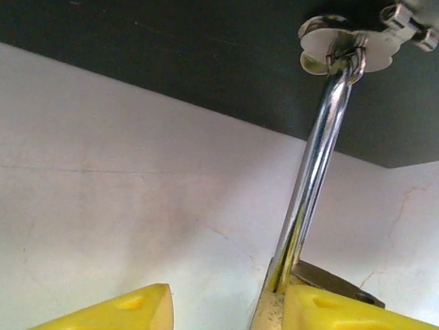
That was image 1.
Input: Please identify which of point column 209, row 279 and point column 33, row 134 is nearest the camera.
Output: point column 33, row 134
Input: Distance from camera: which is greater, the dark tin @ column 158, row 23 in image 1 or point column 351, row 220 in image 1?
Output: point column 351, row 220 in image 1
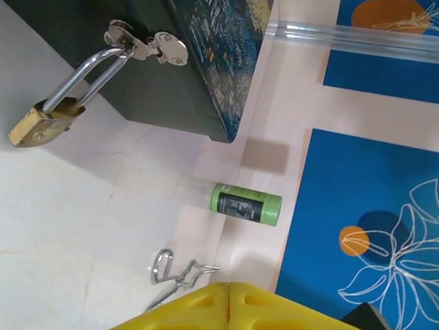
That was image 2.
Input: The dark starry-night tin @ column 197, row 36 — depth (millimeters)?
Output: 152
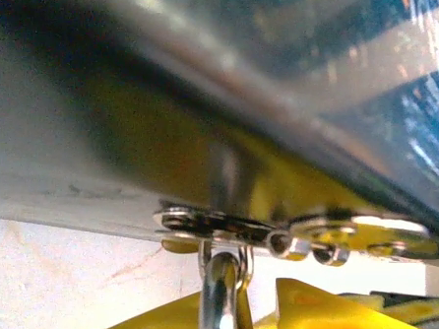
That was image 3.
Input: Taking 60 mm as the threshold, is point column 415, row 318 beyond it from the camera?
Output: Yes
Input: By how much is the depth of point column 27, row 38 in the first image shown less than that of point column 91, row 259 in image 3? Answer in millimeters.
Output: 37
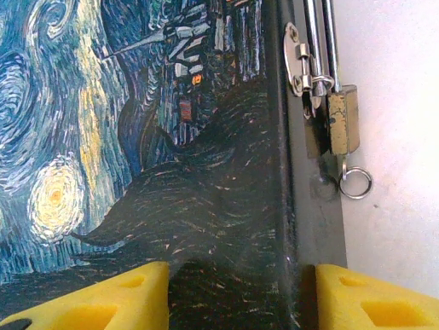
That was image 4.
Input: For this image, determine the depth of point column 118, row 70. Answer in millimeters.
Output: 116
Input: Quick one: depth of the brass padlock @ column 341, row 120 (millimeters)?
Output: 119
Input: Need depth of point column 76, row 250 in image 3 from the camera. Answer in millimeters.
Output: 123
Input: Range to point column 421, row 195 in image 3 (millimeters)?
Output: 63
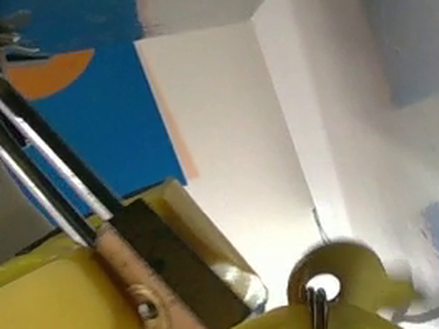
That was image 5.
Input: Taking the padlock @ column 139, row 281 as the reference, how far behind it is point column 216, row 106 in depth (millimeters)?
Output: 625
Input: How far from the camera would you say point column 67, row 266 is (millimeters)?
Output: 107
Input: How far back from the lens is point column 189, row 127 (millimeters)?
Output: 734
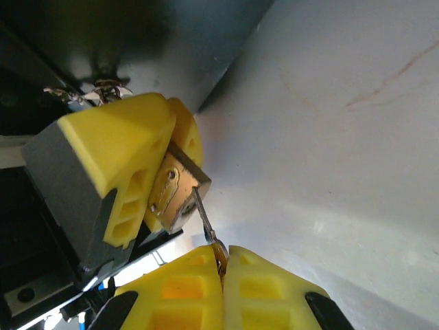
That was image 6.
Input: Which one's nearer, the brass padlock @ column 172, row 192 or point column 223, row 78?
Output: brass padlock @ column 172, row 192
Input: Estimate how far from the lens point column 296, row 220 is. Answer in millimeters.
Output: 141
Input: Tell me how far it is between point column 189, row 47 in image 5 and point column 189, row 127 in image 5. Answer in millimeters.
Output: 88
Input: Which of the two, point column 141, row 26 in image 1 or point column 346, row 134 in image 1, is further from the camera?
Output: point column 346, row 134 in image 1
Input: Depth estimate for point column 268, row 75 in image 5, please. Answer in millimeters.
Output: 719
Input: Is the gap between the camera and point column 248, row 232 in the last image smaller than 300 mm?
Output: Yes
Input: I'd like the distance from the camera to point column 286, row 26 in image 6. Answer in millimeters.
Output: 127
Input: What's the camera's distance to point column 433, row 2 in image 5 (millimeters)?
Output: 114
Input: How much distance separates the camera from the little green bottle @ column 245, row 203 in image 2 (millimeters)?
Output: 548
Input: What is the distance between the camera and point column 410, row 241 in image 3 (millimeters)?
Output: 75
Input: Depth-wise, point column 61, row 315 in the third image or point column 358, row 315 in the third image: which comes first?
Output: point column 358, row 315 in the third image
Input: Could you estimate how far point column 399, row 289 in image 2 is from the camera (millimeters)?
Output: 683
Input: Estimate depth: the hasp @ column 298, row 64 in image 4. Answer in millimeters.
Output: 92
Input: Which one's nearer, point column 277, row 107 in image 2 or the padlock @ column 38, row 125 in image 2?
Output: padlock @ column 38, row 125 in image 2
